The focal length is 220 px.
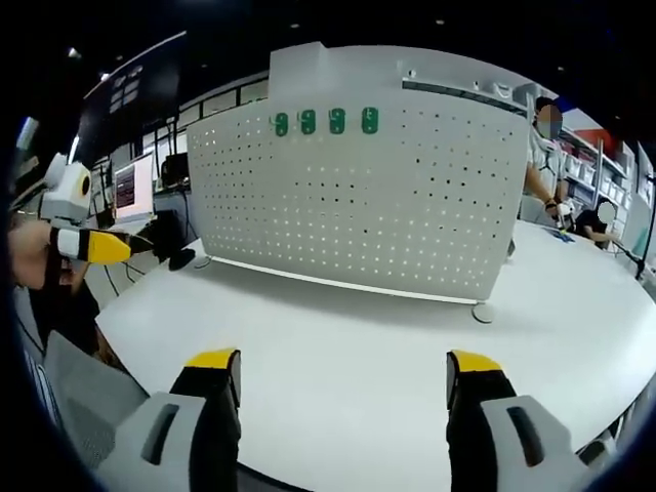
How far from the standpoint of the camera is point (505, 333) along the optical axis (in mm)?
297

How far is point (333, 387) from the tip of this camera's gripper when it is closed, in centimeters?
17.0

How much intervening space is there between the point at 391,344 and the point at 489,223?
0.259 meters

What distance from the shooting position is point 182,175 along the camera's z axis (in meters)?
2.267

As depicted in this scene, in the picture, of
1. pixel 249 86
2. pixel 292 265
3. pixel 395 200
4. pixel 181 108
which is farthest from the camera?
pixel 181 108

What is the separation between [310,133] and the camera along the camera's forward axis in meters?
0.321

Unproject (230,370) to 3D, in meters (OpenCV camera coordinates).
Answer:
(-0.050, 0.054, 0.078)

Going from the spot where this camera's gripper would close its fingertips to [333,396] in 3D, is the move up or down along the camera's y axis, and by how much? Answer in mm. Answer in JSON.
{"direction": "down", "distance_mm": 128}

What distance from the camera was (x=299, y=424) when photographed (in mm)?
192

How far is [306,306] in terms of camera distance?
15.26 inches

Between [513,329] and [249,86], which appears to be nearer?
[513,329]

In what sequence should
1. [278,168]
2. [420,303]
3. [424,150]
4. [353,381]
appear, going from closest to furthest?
[353,381] < [424,150] < [278,168] < [420,303]

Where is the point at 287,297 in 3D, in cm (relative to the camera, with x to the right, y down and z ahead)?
(-10.5, 9.0, 40.9)

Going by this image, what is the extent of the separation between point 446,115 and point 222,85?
4.614m

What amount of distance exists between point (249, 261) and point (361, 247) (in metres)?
0.278

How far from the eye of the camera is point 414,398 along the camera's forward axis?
0.729 feet

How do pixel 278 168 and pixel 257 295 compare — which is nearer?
pixel 278 168

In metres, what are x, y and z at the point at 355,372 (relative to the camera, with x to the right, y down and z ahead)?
(0.019, 0.166, 0.265)

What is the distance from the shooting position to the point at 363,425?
193 mm

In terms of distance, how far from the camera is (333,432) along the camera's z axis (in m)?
0.186

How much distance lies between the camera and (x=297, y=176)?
0.363m

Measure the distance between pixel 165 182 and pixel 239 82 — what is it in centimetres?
228.7

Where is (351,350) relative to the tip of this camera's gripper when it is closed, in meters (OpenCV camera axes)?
(0.004, 0.092, 0.174)

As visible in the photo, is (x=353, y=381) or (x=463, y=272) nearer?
(x=353, y=381)

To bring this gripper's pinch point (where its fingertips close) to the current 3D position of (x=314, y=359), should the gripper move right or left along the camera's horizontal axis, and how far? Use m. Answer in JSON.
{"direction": "left", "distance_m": 0.050}

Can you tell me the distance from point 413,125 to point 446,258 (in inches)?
9.16

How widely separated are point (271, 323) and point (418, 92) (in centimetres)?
44.5
